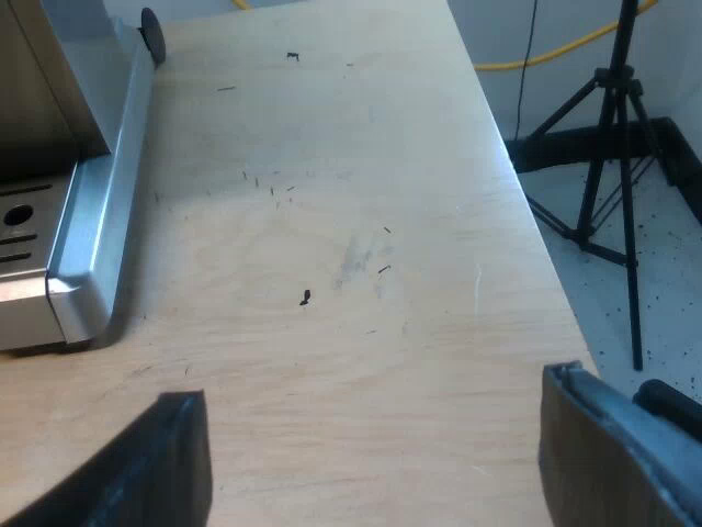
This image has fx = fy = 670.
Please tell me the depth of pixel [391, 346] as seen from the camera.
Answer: I'd estimate 40.6 centimetres.
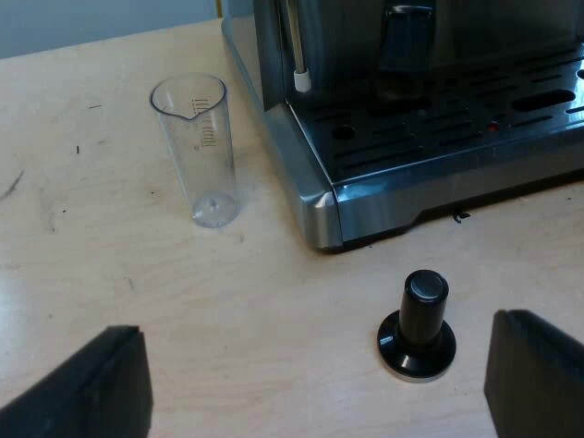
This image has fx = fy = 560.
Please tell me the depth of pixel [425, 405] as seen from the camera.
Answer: I'd estimate 33.7 centimetres.
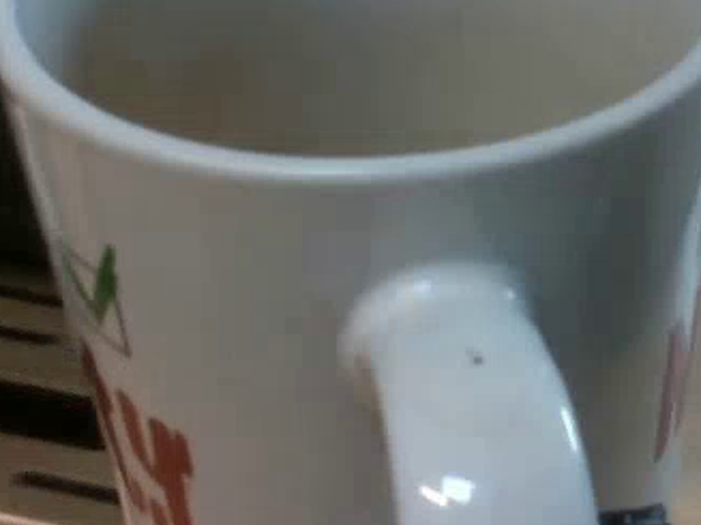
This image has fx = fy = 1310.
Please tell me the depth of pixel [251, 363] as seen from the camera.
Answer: I'd estimate 13.1 centimetres.
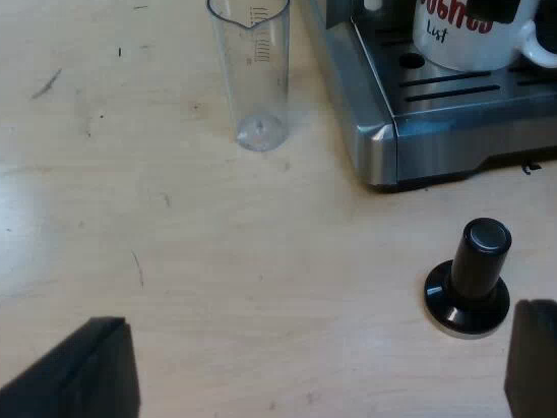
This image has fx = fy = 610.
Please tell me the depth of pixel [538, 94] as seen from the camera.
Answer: I'd estimate 40.6 centimetres.
